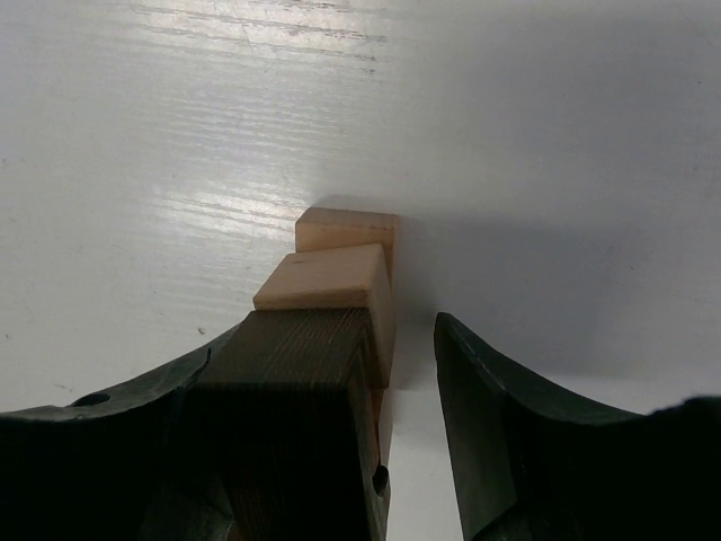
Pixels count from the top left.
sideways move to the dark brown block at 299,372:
0.007 m left
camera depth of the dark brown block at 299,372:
0.078 m
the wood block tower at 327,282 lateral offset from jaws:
0.005 m left
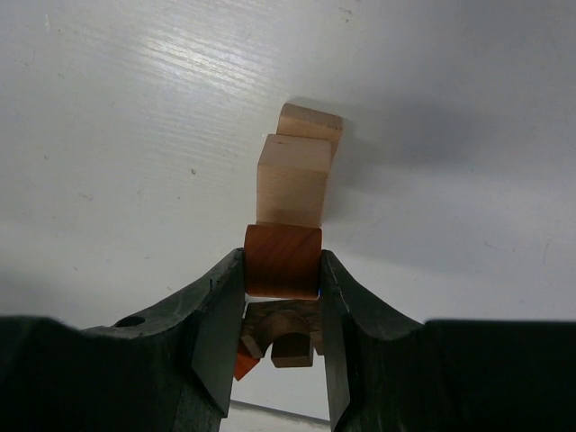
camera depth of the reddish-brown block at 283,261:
0.140 m
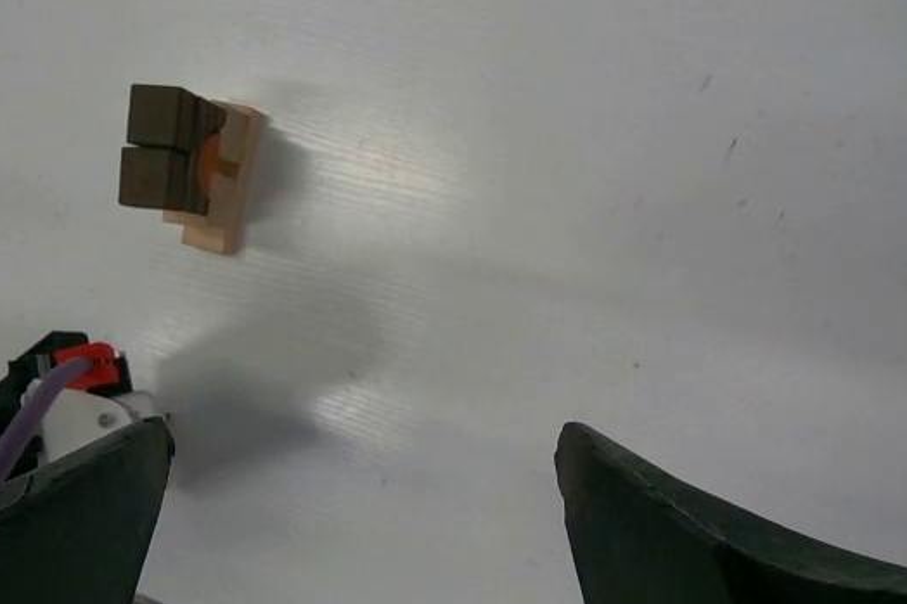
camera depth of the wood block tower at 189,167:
0.354 m
